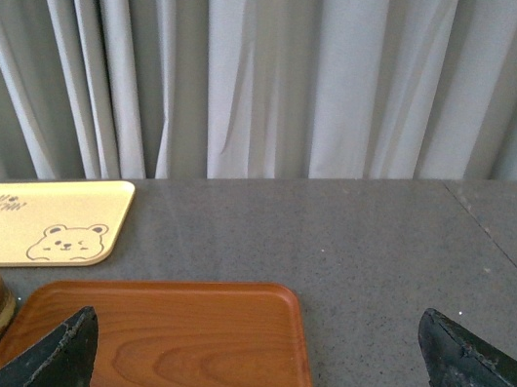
* **gripper lateral delta to the wooden tray at (188, 355):** 46 millimetres left
* **tool tip to the wooden tray at (188, 355) along axis:** 194 millimetres
* **up/down move to align with the wooden tray at (188, 355) (tool frame):** 227 millimetres down
